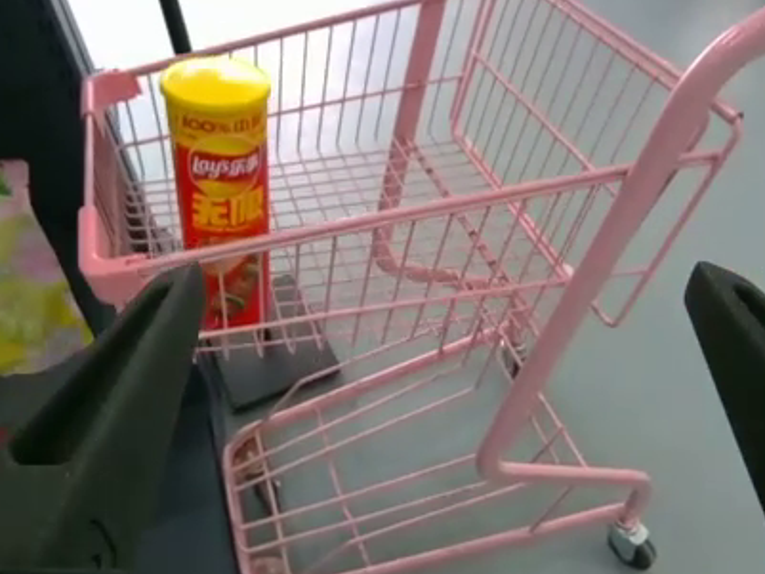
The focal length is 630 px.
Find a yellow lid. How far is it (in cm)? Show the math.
Position in the image: (216, 84)
Edges: (161, 83), (269, 83)
Apparent span = 269 - 161 = 108 px
Physical span ≈ 6.9 cm
Depth = focal length · physical span / apparent span = 630 · 6.9 / 108 = 40.2 cm
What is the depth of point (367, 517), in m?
1.008
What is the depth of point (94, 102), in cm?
57.6
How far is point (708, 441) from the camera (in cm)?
117.8
